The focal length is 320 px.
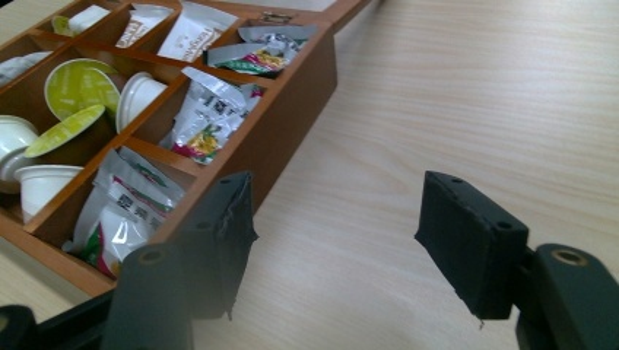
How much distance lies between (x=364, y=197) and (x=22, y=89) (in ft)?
0.828

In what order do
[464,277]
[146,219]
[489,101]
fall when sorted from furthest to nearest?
[489,101] → [146,219] → [464,277]

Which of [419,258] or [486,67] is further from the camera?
[486,67]

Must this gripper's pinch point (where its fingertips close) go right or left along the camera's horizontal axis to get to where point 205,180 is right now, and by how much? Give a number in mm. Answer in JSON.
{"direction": "left", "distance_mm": 55}

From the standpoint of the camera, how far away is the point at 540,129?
0.643 ft

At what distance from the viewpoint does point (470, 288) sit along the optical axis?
7.5cm

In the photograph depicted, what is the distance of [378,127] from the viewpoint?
0.215 m

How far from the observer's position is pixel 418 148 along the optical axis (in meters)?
0.200

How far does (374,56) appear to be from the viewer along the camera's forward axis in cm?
26.1

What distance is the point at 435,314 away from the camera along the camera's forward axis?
145 mm

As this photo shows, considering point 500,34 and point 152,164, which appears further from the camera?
point 500,34

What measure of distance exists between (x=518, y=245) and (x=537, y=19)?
0.914ft

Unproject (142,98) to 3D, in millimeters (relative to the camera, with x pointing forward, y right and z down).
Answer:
(195, -103, -47)

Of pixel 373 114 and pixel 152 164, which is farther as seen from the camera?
pixel 373 114

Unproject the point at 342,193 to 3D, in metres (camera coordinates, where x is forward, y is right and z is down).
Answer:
(0.189, 0.020, 0.011)

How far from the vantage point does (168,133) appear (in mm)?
192

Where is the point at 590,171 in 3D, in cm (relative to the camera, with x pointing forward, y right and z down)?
(17.5, 15.6, -0.2)

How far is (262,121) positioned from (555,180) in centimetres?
16.4

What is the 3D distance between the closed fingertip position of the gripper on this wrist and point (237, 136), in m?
0.067

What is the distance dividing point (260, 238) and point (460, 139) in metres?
0.138

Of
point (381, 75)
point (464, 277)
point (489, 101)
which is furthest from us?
point (381, 75)

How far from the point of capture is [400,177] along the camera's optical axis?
190 mm

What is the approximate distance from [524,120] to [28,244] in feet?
0.910

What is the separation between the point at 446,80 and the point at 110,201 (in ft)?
0.746

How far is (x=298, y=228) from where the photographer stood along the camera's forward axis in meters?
0.180

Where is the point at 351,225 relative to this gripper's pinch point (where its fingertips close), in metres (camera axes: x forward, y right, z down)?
(0.064, 0.015, 0.022)

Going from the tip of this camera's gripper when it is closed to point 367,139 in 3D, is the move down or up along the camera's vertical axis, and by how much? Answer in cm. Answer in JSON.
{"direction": "up", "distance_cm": 3.0}
